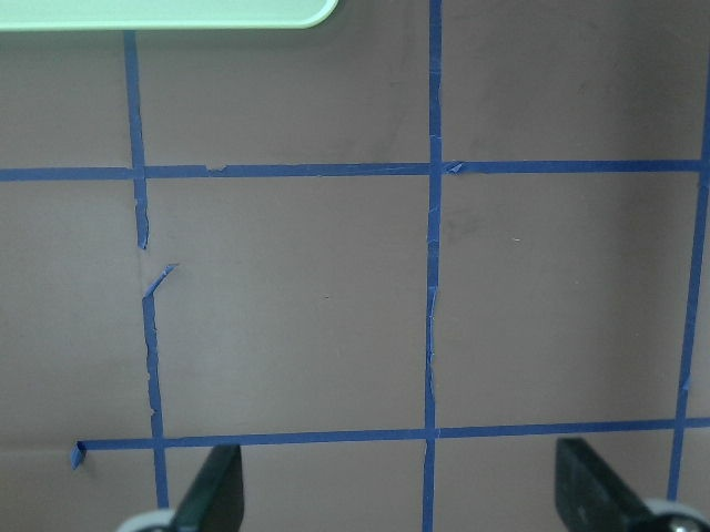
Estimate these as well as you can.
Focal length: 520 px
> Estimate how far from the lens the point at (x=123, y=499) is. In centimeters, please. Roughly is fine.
47 centimeters or so.
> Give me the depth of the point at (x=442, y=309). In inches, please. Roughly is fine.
Its depth is about 18 inches.
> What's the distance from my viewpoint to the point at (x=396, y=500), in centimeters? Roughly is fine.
That's 49 centimeters.
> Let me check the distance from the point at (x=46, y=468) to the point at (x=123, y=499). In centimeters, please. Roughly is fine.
They're about 7 centimeters apart.
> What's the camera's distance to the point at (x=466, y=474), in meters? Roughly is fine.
Roughly 0.48 meters.
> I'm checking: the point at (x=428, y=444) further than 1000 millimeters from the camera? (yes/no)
No.
